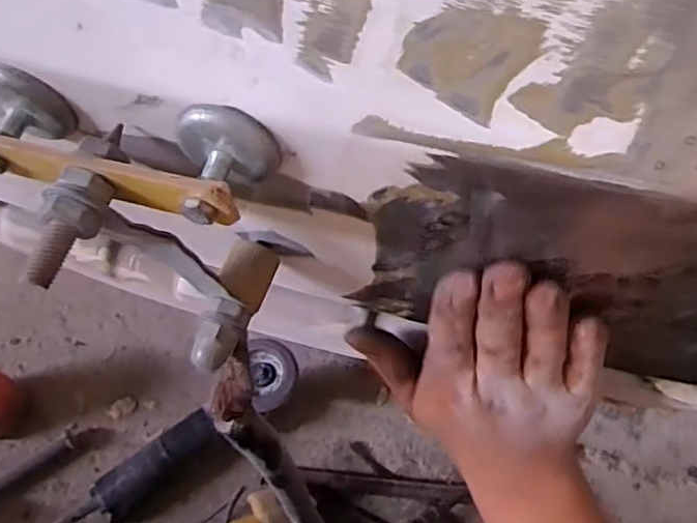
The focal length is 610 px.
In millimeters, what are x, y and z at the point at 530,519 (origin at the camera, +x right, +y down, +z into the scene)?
(92, 132, 320)

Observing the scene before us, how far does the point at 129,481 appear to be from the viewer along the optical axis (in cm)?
71.6

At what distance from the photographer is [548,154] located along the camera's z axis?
0.173 metres

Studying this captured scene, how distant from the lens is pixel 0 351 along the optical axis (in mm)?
843

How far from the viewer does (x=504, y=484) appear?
1.049 feet

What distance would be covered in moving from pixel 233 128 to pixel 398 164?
0.172 feet

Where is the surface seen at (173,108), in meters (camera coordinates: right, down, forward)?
(-0.056, -0.049, 0.189)

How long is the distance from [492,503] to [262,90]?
0.253m

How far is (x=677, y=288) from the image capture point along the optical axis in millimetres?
216

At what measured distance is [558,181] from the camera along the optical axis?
178mm

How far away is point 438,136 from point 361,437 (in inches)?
27.85

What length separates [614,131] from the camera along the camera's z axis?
168 mm

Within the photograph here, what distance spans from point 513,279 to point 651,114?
0.242 ft

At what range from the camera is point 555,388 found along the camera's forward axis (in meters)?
0.280

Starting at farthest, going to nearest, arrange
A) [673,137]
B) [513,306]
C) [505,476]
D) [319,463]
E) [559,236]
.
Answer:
1. [319,463]
2. [505,476]
3. [513,306]
4. [559,236]
5. [673,137]

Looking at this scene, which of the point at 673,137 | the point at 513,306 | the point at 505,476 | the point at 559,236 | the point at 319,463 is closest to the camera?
the point at 673,137

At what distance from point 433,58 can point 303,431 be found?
725 mm

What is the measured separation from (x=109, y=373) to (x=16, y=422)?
0.130m

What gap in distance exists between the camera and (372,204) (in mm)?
208

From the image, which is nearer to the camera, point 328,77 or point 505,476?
point 328,77

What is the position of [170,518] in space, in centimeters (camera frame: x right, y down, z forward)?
(-22.6, 32.4, 76.1)

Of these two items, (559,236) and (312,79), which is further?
(559,236)

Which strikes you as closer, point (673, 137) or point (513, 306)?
point (673, 137)
